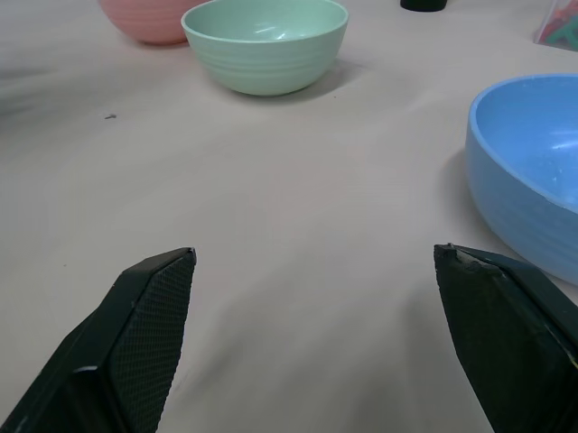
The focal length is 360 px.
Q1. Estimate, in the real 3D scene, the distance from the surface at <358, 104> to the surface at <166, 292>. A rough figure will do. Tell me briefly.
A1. Somewhere around 25 centimetres.

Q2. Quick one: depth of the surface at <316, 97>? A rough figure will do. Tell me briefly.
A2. 29 centimetres, roughly.

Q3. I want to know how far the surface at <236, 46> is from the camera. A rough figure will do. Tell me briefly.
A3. Estimated at 23 centimetres.

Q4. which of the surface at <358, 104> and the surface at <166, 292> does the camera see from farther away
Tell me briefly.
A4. Probably the surface at <358, 104>.

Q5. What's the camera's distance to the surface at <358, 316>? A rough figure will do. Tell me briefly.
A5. Roughly 15 centimetres from the viewpoint.

